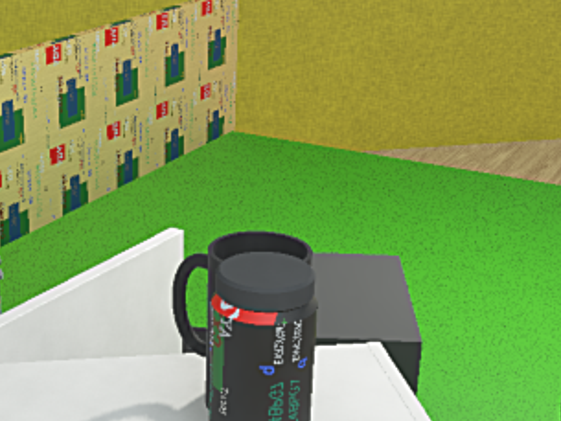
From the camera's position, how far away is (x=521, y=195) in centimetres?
192.0

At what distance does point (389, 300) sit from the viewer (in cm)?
126.2

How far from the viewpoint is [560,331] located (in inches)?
55.89

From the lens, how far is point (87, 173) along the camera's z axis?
1.783 m

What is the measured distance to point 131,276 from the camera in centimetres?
97.3
